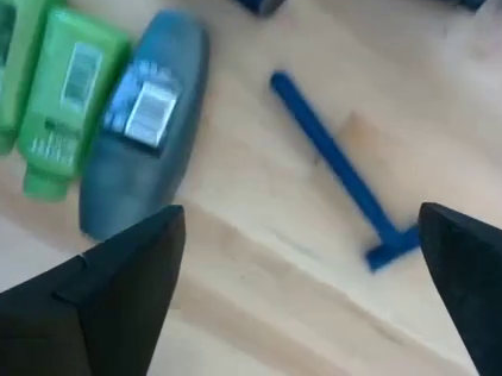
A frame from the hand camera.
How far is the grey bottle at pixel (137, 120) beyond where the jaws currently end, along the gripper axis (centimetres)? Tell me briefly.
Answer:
That'd be 7.5 cm.
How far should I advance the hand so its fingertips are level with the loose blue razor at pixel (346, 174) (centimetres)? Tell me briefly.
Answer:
Still 8.0 cm.
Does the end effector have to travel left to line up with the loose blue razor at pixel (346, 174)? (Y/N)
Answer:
N.
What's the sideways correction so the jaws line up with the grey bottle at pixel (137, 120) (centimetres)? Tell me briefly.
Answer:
Maybe 7.3 cm left.
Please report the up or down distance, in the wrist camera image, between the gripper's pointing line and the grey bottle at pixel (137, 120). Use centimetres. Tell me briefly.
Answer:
The grey bottle at pixel (137, 120) is 1.1 cm up.
